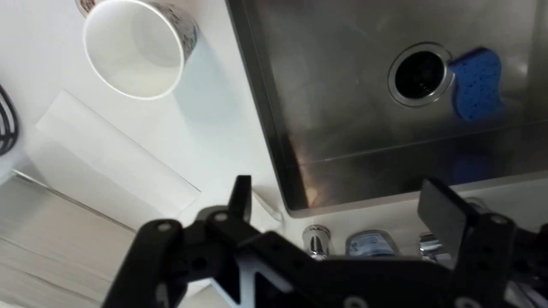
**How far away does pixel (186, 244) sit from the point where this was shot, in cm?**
Roughly 10.9 cm

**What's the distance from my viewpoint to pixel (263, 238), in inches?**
Roughly 3.7 in

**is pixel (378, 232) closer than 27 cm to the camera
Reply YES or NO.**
NO

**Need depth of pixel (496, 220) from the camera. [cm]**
Roughly 11.5 cm

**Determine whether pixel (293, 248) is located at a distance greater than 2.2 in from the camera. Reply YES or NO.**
YES

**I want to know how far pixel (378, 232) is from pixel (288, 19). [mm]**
Roughly 382 mm

